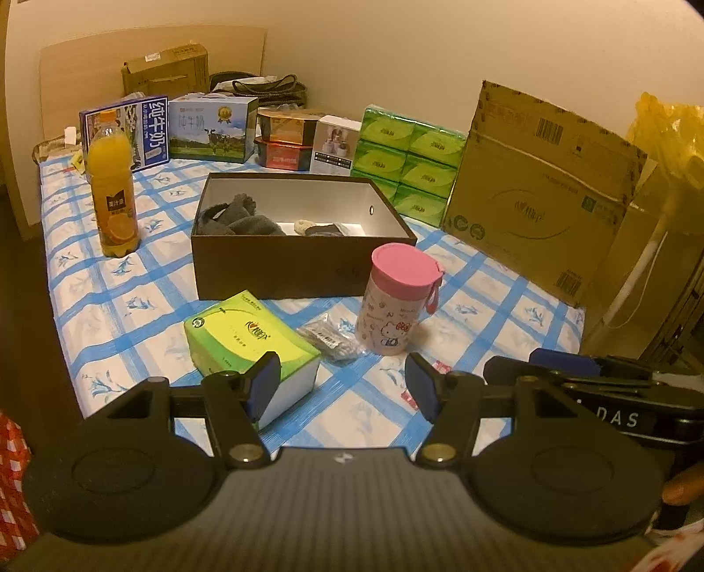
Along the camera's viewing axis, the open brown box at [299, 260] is 47.5 cm out.
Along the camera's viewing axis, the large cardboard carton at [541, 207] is 60.7 cm out.
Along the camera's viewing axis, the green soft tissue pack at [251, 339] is 34.1 cm out.
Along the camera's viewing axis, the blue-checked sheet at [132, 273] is 49.7 cm out.
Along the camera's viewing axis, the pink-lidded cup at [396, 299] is 40.6 cm out.
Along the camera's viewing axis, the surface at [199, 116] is 86.8 cm out.
